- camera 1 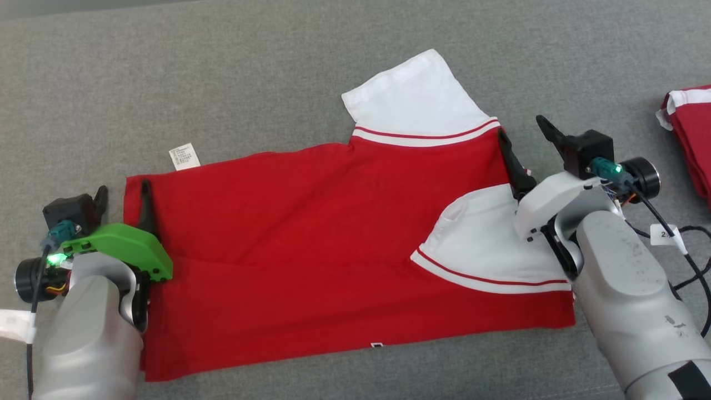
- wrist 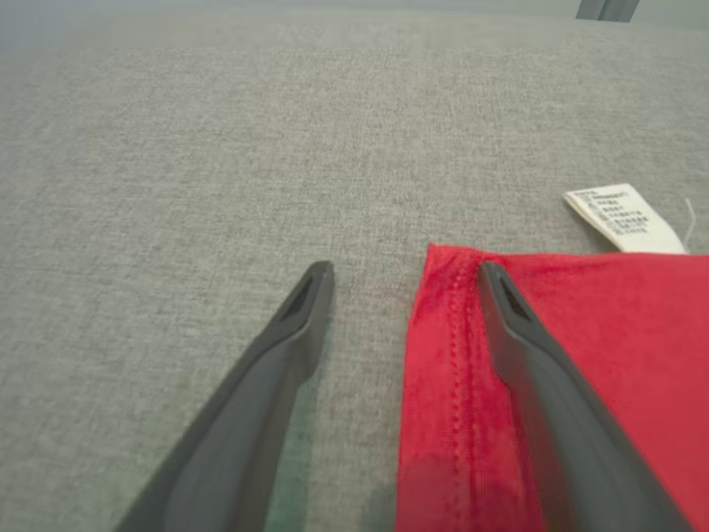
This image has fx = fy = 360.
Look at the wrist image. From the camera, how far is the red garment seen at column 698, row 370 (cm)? Looks like 8.0 cm.
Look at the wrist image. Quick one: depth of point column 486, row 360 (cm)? I'd say 8.9 cm.
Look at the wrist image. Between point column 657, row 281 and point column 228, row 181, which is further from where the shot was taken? That's point column 228, row 181.
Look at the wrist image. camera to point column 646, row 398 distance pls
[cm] That's 7.9 cm.
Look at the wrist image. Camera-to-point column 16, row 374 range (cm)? Looks like 10.5 cm.
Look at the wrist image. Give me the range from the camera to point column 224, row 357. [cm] I'd say 9.9 cm.
